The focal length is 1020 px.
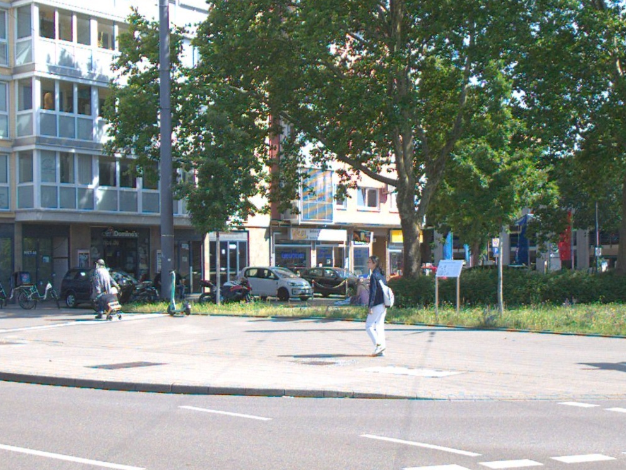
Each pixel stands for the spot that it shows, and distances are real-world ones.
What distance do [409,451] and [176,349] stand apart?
1101cm

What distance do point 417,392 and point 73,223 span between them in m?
32.3

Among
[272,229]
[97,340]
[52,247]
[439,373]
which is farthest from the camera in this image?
[272,229]

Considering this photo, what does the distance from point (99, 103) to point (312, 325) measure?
22.4 metres

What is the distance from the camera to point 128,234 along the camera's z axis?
45.0 m

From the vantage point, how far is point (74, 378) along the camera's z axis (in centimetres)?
1372

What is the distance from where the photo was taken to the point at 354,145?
37823 millimetres

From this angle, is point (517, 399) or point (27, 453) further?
point (517, 399)

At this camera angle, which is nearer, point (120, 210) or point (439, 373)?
point (439, 373)

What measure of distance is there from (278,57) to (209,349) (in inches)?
817

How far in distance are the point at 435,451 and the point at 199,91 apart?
986 inches

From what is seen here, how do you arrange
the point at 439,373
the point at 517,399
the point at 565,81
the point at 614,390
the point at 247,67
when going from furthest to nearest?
the point at 565,81
the point at 247,67
the point at 439,373
the point at 614,390
the point at 517,399

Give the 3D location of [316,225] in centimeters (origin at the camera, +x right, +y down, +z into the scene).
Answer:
(18, -49, 5572)

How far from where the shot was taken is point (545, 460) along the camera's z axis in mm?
7953

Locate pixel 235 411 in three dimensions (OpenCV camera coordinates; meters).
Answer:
(-0.83, 1.82, 10.93)

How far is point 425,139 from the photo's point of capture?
39.4 metres

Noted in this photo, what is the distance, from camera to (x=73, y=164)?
135 ft

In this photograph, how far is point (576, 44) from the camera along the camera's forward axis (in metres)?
33.6

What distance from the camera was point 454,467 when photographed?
25.1ft

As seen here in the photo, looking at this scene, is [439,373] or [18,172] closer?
[439,373]

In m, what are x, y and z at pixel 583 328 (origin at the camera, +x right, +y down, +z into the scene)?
(5.49, 1.82, 20.76)

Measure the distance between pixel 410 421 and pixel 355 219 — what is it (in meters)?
48.9

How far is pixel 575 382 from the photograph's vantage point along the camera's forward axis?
13814 millimetres
